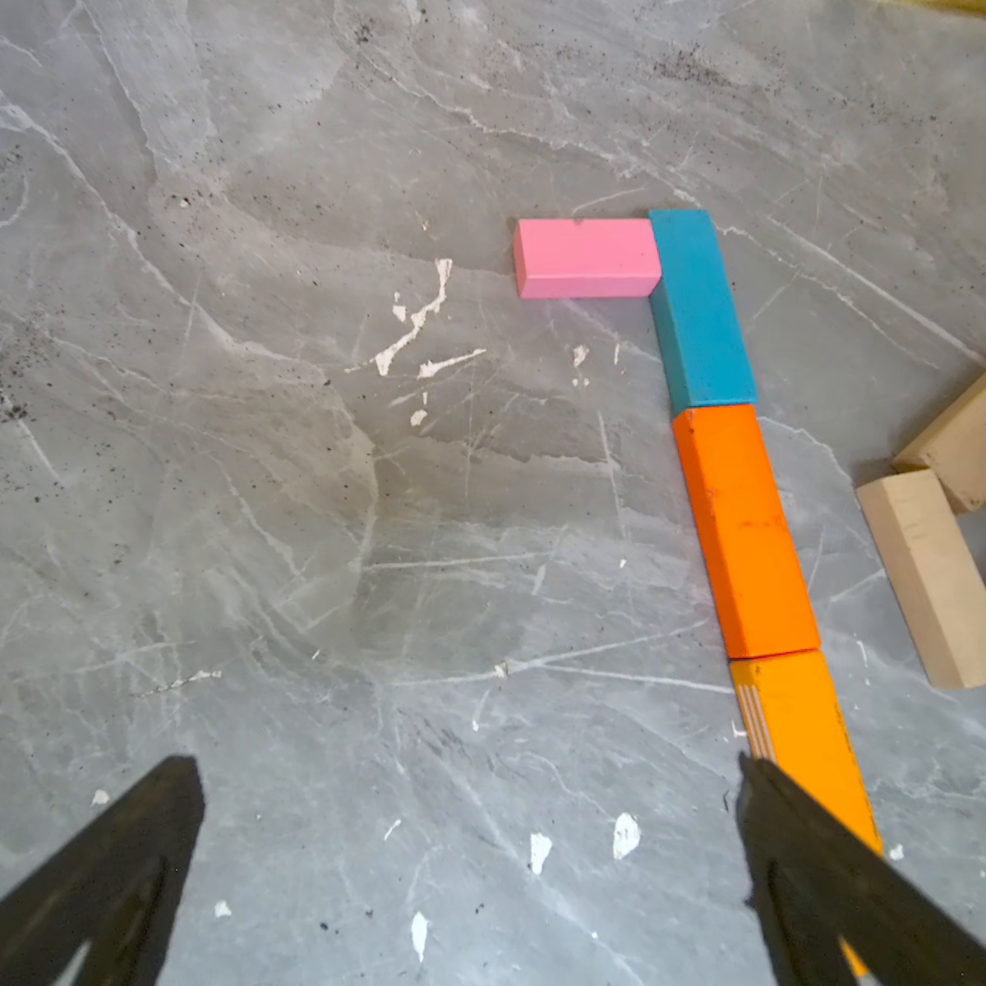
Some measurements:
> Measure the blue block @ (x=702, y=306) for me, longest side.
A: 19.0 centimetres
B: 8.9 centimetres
B
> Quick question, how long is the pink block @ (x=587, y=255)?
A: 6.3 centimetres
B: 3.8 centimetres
A
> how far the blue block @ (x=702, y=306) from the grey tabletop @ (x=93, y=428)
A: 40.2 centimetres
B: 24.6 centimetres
B
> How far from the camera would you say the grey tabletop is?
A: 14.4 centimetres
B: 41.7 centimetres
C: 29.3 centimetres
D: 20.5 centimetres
D
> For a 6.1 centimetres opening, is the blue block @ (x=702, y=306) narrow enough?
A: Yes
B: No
A
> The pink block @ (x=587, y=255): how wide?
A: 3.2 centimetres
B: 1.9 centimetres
A
